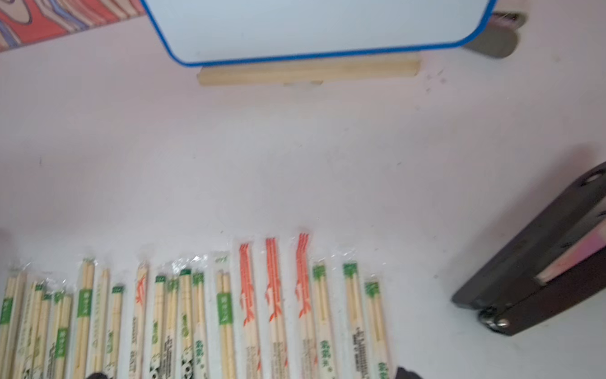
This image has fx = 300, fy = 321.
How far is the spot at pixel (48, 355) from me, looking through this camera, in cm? 27.0 cm or so.
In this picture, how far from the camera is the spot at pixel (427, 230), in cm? Its depth is about 27.9 cm.
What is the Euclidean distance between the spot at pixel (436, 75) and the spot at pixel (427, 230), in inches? It's about 6.1 in.
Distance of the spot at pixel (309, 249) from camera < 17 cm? no
